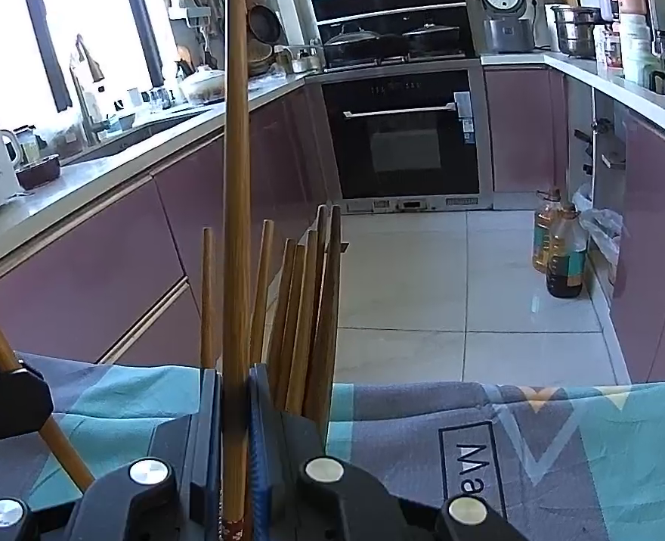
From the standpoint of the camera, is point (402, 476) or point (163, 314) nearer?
point (402, 476)

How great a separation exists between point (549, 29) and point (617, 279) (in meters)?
1.400

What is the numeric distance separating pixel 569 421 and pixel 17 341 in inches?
33.81

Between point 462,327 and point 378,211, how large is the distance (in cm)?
109.1

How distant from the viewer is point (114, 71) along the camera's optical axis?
76.34 inches

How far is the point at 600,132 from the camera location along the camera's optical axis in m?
1.398

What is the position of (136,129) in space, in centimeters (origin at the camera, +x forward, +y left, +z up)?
(159.3, 72.6, 54.2)

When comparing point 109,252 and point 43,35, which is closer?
point 109,252

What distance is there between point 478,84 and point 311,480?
230.1cm

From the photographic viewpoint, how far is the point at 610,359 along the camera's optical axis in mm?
1312

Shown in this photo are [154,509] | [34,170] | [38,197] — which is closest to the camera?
[154,509]

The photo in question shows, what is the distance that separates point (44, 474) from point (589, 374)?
1.446 m

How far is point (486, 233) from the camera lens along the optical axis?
217.1 centimetres

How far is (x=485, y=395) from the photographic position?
327 mm

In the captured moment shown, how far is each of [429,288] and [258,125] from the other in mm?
949

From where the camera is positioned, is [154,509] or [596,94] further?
[596,94]

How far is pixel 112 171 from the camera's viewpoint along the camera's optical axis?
3.140 feet

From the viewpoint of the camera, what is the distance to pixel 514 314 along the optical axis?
1.609 metres

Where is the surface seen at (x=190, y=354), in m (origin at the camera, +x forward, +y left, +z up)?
(1.273, 0.401, -0.243)

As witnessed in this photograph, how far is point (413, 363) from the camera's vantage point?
1481 mm

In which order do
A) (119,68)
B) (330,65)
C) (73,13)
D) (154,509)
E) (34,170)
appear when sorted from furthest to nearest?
(330,65), (119,68), (73,13), (34,170), (154,509)

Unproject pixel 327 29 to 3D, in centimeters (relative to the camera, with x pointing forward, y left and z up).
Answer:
(244.1, -2.8, 137.9)

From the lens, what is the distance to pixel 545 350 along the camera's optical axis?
141.9 cm
